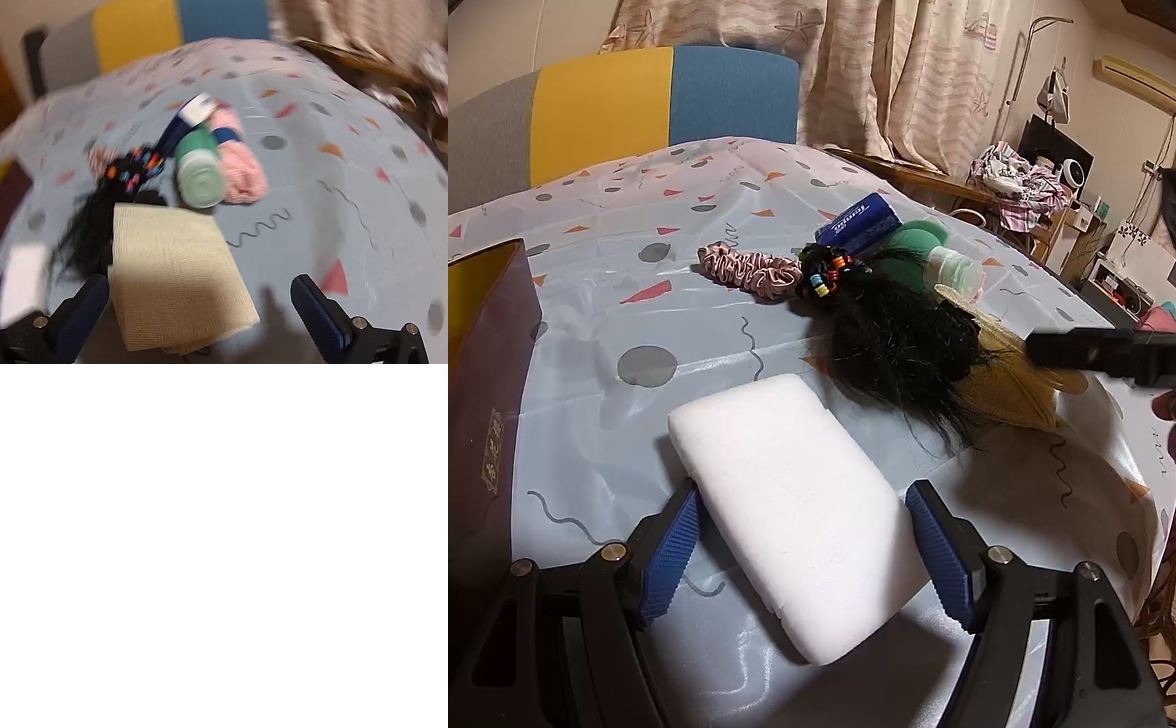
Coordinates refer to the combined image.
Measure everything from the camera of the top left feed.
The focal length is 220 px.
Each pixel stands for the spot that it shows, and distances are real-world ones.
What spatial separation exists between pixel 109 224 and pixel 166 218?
49 mm

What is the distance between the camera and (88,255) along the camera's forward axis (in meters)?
0.14

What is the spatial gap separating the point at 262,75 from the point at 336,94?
0.15 m

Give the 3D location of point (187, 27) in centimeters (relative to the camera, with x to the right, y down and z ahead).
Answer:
(-12.2, -63.7, 71.9)

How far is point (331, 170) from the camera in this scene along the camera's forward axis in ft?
0.65

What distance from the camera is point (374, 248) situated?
0.499 ft

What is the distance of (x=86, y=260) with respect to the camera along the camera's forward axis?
0.13 m

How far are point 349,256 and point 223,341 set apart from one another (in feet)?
0.38

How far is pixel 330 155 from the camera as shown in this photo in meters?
0.21

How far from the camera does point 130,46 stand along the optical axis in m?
0.74

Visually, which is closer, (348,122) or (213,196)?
(213,196)

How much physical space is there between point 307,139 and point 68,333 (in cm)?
27.2

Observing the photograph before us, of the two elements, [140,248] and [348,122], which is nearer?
[140,248]

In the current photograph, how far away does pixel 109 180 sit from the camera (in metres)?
0.19

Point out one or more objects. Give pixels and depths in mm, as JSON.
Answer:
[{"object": "folded beige cloth", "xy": [172, 272], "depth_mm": 119}, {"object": "green bottle", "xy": [197, 177], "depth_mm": 161}]

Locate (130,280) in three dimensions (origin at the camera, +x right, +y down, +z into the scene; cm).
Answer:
(-5.3, 5.6, 10.7)

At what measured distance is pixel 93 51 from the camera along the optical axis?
2.374 feet

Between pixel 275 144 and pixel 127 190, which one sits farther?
pixel 275 144
